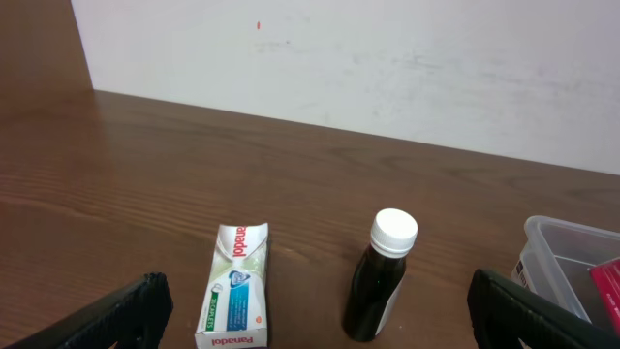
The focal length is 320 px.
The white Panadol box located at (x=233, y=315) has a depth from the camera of 9.2 inches.
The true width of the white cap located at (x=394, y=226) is 1.1 inches.
